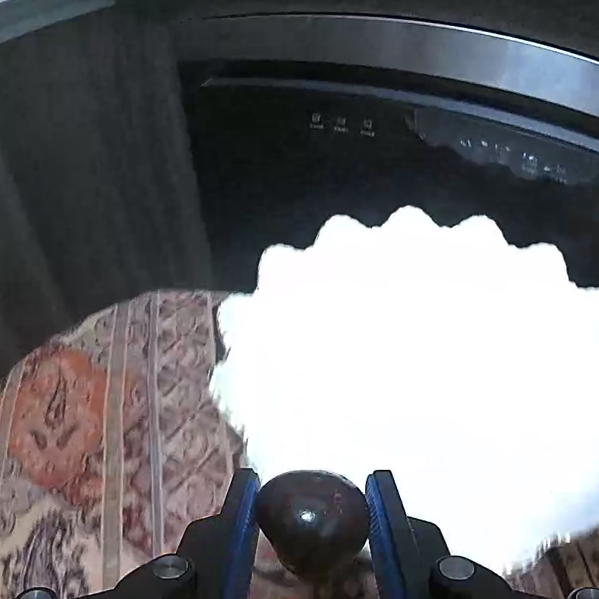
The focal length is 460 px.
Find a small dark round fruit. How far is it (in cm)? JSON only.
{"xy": [311, 517], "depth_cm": 10.5}
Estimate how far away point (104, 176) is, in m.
0.455
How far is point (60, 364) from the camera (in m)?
0.355
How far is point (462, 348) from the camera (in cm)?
33.6
